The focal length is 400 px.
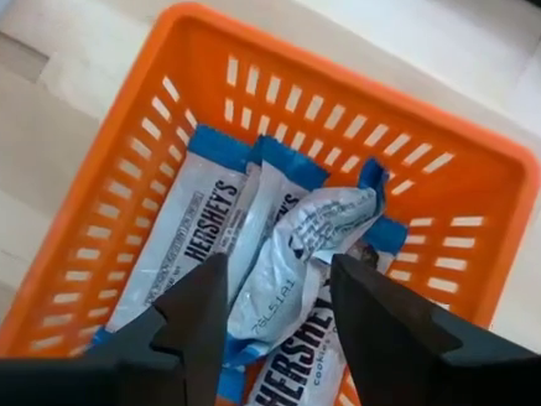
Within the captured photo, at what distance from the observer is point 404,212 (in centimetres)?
15.3

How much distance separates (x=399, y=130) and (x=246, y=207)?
54 millimetres

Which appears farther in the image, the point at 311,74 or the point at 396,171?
the point at 396,171

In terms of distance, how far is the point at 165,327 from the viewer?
65 mm

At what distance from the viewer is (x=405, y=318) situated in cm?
7.2

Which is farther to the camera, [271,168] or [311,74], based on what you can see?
[271,168]

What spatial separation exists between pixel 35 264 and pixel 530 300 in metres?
0.18

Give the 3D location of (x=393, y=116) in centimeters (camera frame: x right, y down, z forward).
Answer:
(3.5, -2.5, 11.7)

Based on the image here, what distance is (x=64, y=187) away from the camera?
0.518 feet

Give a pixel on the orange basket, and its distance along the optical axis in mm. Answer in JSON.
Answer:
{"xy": [124, 162], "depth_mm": 116}

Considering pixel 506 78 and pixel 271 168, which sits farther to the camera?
pixel 506 78

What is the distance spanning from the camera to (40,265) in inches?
3.90

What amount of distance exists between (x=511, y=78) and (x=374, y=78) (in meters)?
0.06

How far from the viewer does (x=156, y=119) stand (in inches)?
4.79

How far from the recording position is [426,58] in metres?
0.17

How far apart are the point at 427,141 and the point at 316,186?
44 mm

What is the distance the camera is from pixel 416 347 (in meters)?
0.07

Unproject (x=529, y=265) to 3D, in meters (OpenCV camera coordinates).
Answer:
(0.105, 0.025, 0.167)
